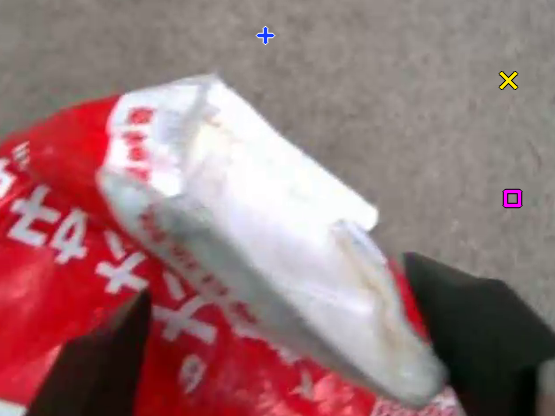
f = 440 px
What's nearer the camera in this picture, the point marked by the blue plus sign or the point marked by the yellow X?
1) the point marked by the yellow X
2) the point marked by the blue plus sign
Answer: 2)
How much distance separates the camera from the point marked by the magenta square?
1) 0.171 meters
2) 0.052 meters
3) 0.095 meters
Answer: 1)
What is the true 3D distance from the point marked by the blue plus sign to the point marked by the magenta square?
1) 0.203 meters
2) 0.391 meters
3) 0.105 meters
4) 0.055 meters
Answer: 3)
